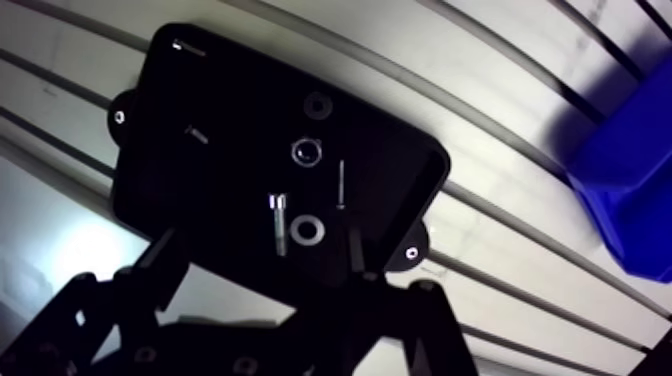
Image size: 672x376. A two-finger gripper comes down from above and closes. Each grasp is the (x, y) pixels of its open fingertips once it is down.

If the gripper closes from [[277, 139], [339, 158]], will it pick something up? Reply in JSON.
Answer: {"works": true}

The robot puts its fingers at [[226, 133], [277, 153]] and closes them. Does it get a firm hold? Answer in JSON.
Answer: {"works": false, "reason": "misses"}

